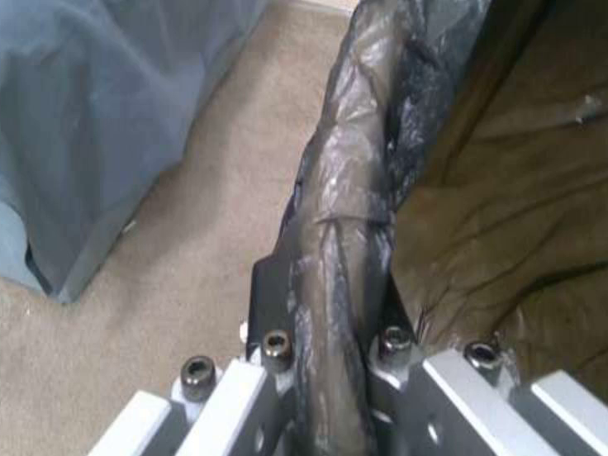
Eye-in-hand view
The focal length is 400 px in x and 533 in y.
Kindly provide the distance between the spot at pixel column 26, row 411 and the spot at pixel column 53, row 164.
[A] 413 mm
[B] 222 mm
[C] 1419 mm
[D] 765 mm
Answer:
[B] 222 mm
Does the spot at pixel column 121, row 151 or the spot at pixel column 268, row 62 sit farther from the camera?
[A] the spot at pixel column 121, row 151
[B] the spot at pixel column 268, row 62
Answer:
[B] the spot at pixel column 268, row 62
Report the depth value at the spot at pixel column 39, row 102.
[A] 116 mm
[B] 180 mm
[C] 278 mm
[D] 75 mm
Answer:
[C] 278 mm
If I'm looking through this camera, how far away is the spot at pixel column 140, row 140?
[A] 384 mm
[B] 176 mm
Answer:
[A] 384 mm
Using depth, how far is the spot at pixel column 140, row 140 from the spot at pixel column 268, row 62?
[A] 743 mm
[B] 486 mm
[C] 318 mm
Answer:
[B] 486 mm
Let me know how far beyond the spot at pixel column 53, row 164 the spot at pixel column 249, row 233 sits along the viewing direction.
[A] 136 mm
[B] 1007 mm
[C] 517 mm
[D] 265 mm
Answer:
[D] 265 mm
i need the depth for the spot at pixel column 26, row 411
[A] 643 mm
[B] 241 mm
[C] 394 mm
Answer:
[C] 394 mm
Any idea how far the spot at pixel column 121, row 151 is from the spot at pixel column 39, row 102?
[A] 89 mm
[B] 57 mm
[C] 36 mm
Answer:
[A] 89 mm
